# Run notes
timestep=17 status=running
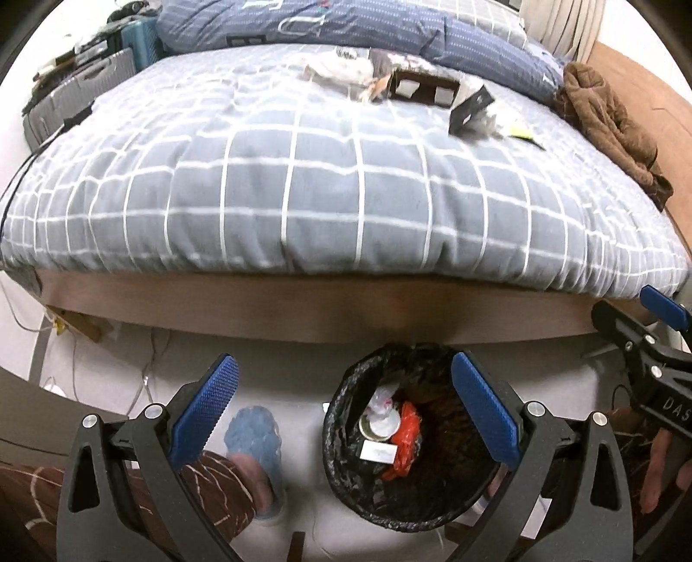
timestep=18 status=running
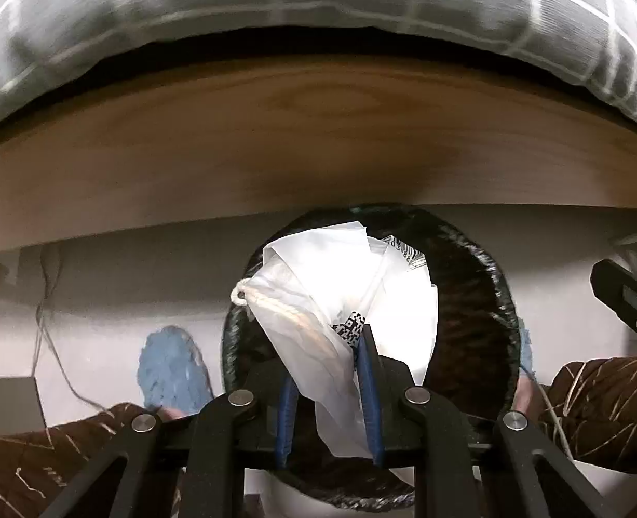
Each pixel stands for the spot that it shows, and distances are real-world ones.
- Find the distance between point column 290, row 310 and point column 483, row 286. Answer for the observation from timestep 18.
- Around 25.1 cm.
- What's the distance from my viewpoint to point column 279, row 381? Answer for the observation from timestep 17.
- Around 56.8 cm.
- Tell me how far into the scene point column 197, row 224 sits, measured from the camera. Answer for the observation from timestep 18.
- Around 53.1 cm.
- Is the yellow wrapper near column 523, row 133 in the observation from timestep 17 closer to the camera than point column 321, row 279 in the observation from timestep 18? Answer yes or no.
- No.
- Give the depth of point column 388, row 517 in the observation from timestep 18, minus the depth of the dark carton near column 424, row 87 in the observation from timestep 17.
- 17.6 cm.
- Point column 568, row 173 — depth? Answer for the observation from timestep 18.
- Around 23.2 cm.
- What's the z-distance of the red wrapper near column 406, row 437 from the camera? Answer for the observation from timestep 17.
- Around 47.8 cm.
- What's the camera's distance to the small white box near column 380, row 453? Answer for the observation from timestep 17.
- Around 44.9 cm.
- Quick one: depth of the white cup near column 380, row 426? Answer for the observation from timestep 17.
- Around 47.7 cm.
